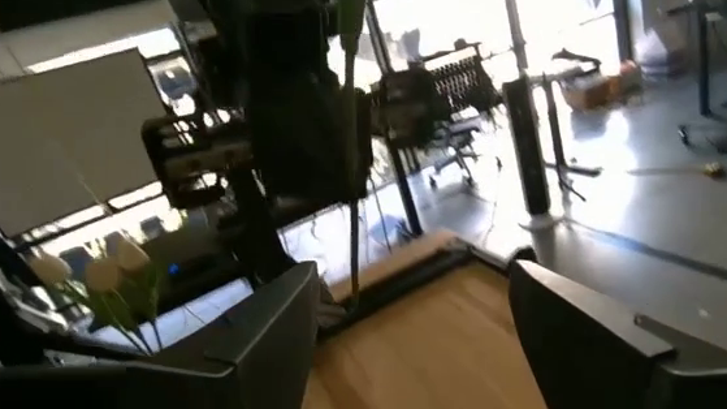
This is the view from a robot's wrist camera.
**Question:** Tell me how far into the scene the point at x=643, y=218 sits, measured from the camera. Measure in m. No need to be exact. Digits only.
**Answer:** 2.33

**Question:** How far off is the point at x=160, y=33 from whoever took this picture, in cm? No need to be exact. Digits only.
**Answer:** 329

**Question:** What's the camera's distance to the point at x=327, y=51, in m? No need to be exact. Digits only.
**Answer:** 0.27

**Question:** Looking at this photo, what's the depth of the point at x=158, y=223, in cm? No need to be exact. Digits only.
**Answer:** 316

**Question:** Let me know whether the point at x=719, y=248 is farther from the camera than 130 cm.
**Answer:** yes

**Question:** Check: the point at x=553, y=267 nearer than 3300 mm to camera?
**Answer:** yes

